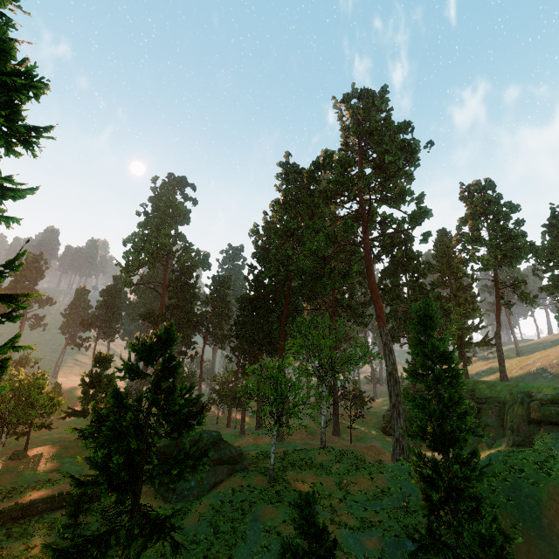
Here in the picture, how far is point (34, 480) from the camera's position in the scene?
26.7 metres

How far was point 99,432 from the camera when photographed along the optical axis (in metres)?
13.5

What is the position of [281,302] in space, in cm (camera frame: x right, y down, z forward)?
(37, 391, 4722)

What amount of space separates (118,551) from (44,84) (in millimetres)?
25332

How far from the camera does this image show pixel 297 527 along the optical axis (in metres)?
11.6

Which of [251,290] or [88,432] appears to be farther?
[251,290]

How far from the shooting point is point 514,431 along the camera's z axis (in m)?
28.6

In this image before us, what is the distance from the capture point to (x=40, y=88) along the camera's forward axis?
6598mm

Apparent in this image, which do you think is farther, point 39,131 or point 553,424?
point 553,424

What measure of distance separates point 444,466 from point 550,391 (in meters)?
24.0

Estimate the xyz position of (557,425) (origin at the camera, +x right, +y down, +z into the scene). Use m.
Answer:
(26.76, 14.08, 26.89)

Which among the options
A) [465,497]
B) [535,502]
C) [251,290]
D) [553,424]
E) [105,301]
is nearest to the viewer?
[465,497]

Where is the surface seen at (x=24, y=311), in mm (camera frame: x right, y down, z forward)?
(-65584, 8184, 71750)

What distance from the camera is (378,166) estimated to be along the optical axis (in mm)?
41219

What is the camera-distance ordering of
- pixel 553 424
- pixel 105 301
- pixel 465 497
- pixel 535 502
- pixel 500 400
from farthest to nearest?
pixel 105 301, pixel 500 400, pixel 553 424, pixel 535 502, pixel 465 497

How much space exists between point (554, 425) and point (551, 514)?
1418 cm

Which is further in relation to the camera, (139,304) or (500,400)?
(139,304)

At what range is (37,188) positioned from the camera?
6730 mm

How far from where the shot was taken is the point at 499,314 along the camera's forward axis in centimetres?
4003

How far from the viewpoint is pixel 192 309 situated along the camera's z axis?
57.6m

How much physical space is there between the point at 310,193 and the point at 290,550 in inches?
1630

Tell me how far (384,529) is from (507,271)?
259 feet

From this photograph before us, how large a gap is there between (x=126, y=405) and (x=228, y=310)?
4714 cm
